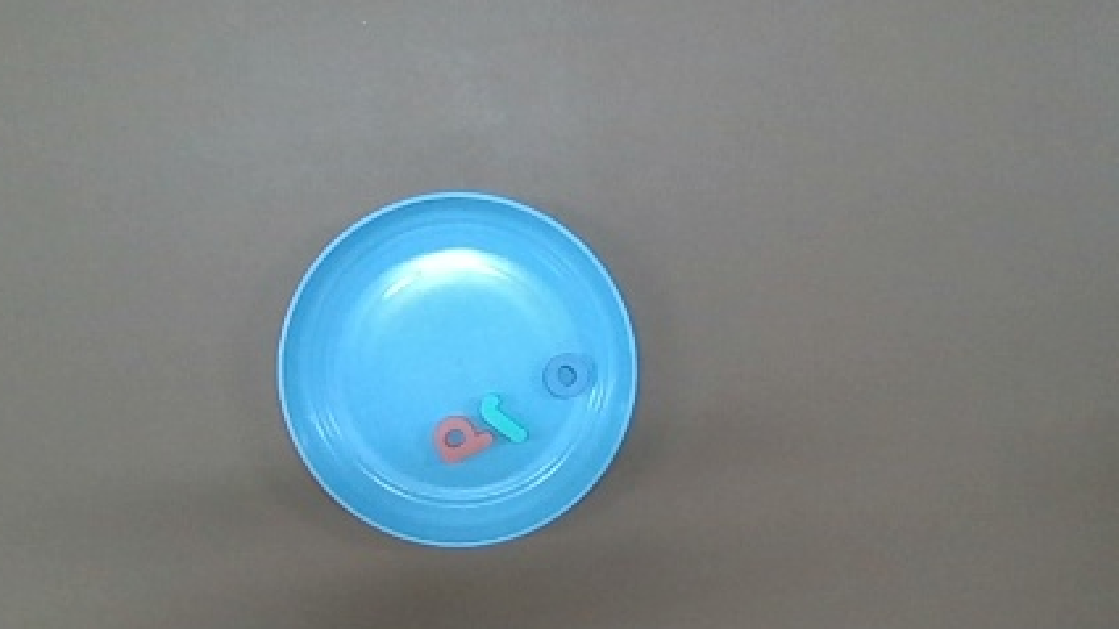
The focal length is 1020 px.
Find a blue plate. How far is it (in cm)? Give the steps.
Location: (459, 346)
Endpoints: (280, 369), (635, 369)
Apparent size = 635 − 280 = 355 px
True size ≈ 19.7 cm
Depth = focal length × true size / apparent size = 1020 × 19.7 / 355 = 56.6 cm
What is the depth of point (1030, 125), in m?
0.594
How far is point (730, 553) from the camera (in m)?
0.613
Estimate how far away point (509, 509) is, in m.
0.583
